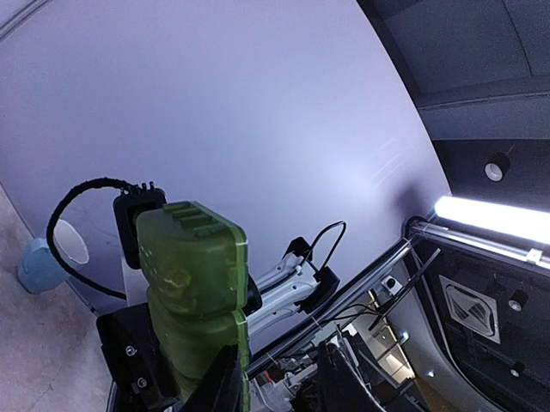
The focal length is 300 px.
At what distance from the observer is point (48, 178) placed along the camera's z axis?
510 mm

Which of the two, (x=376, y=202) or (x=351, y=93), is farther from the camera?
(x=376, y=202)

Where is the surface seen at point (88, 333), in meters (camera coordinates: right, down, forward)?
(-0.335, 0.227, 0.440)

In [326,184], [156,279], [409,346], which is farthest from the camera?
[409,346]

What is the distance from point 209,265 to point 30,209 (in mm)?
638

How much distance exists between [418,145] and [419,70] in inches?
101.96

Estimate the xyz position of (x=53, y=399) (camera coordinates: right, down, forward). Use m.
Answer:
(-0.282, 0.245, 0.256)

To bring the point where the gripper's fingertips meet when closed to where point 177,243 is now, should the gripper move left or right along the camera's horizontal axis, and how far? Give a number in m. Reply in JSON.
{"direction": "left", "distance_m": 0.027}

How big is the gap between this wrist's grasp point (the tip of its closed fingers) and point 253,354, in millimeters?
706

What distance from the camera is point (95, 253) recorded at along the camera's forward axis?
0.563 metres

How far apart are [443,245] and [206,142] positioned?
61.2 centimetres

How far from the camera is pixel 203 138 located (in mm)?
603

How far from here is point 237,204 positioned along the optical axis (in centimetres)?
64.7

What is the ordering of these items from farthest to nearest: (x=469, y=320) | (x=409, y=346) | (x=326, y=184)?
1. (x=409, y=346)
2. (x=469, y=320)
3. (x=326, y=184)

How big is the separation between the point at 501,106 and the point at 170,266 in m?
2.555

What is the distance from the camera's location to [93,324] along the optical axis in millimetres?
470

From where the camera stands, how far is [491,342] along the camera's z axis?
3.264m

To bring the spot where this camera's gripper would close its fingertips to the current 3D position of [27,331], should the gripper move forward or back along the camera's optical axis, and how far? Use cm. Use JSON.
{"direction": "forward", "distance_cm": 20.1}

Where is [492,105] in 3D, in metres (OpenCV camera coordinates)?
(1.681, -0.788, 1.849)

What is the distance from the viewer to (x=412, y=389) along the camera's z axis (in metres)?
2.923

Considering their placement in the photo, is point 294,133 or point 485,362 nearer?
point 294,133

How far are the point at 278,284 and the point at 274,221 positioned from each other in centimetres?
28.6

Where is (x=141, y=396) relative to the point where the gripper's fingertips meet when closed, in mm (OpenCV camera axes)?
(-81, 61, 48)

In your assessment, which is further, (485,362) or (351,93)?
(485,362)

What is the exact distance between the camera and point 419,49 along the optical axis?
256.2 centimetres

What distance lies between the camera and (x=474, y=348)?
366.2 cm

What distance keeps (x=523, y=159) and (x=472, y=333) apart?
2976 mm
